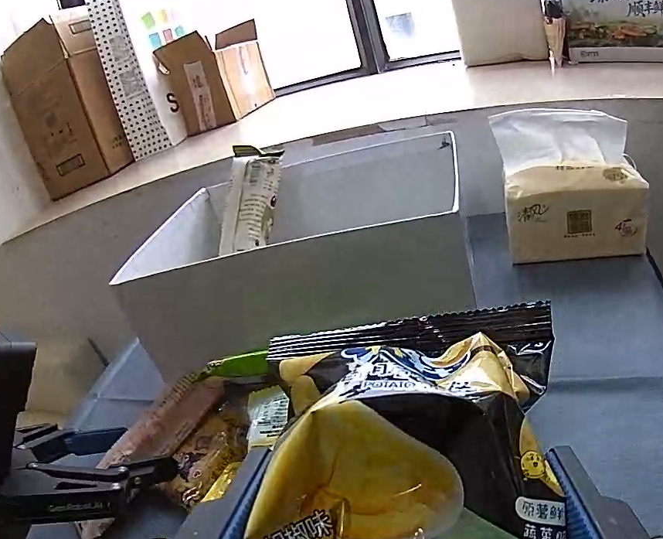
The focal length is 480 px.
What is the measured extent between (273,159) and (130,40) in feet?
2.01

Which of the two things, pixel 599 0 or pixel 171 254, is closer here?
pixel 171 254

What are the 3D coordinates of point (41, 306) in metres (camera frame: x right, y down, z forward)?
(-0.652, 0.058, 0.916)

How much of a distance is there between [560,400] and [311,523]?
0.24m

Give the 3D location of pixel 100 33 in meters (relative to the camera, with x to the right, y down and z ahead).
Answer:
(-0.495, -0.498, 0.819)

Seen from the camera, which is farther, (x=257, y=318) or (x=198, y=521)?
(x=257, y=318)

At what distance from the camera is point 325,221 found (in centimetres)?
52.3

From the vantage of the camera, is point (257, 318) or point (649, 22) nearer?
point (257, 318)

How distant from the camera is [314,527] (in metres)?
0.09

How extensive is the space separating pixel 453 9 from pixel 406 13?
244 millimetres

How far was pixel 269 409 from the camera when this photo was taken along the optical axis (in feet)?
0.90

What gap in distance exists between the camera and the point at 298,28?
1.05m

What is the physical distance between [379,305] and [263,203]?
195 millimetres

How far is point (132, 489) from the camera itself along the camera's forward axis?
26.4cm

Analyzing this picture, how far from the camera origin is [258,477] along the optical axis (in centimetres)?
9.3

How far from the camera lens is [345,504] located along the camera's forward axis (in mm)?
94

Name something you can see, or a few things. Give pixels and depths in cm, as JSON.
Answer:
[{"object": "tissue pack", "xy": [574, 216], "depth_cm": 38.3}, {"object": "white box", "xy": [300, 278], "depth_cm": 32.9}, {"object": "black-and-yellow chips bag", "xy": [416, 448], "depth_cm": 9.5}]

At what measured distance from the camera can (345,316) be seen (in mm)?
338
